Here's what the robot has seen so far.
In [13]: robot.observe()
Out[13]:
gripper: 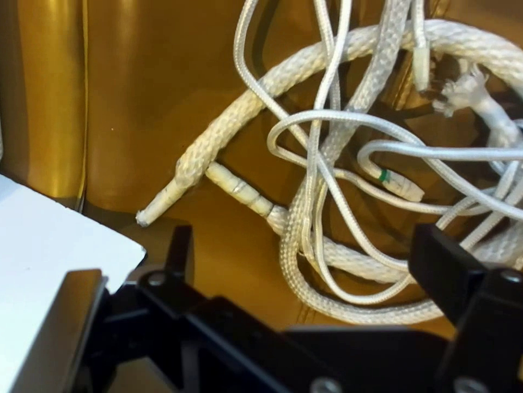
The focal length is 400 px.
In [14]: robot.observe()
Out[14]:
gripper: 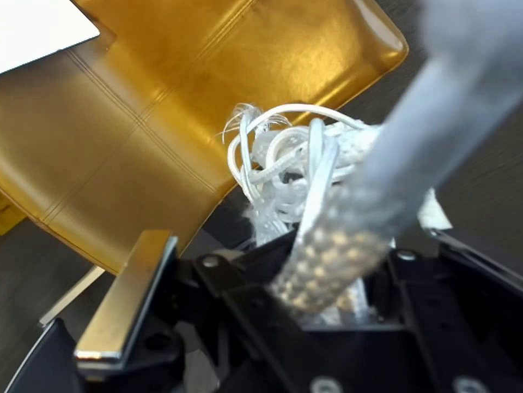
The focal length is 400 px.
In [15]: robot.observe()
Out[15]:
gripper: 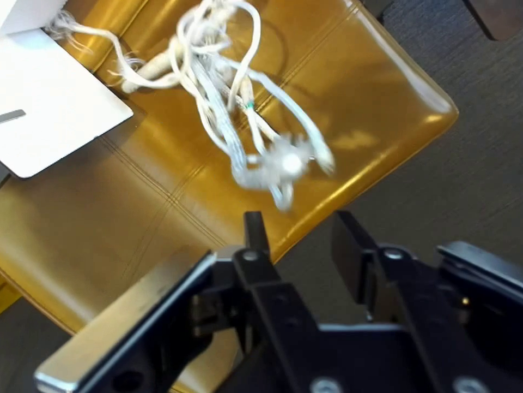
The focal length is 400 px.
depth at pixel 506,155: 1441 mm
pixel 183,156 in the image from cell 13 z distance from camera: 294 mm
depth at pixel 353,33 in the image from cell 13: 238 mm
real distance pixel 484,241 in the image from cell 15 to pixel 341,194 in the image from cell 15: 1152 mm
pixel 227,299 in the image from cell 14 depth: 101 mm
